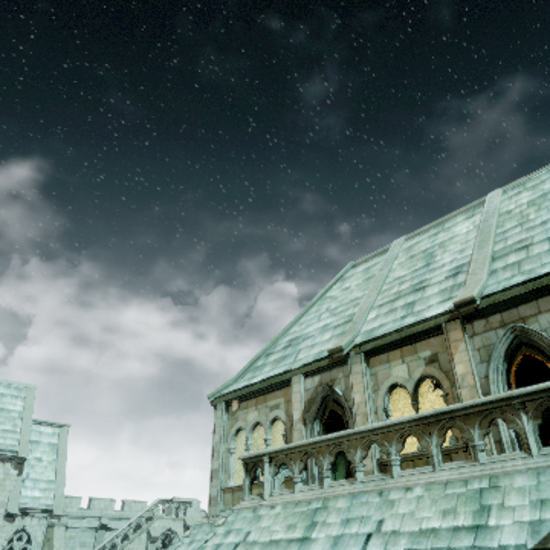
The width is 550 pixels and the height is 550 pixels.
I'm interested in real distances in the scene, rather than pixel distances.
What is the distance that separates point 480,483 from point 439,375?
4325 mm

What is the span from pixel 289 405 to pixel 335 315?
3928 millimetres

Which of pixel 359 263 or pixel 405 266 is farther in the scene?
pixel 359 263

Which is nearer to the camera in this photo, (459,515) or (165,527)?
(459,515)

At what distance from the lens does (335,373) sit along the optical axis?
15.9m

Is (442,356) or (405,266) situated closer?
(442,356)

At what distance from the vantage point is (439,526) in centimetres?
902

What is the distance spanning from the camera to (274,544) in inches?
458

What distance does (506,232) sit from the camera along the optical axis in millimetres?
14934

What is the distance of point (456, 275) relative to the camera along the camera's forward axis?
1480 centimetres

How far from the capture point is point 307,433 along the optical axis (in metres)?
16.0

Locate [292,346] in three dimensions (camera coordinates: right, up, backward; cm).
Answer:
(71, -266, -1974)

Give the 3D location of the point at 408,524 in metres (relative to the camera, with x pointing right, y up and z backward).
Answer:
(2.43, -4.42, -9.52)

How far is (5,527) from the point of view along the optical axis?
35529mm

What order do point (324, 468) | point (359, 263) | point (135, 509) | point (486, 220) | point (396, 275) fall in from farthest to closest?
1. point (135, 509)
2. point (359, 263)
3. point (396, 275)
4. point (486, 220)
5. point (324, 468)

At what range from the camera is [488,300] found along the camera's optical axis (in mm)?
12454

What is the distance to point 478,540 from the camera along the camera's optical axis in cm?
825

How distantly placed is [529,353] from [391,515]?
194 inches

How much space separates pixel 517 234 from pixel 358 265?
8679 millimetres

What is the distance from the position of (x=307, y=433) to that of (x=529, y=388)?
832cm

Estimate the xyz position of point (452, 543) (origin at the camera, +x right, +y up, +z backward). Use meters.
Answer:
(2.88, -4.24, -8.52)

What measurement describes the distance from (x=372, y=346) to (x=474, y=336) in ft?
10.6

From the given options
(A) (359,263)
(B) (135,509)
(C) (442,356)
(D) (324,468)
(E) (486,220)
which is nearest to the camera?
(D) (324,468)
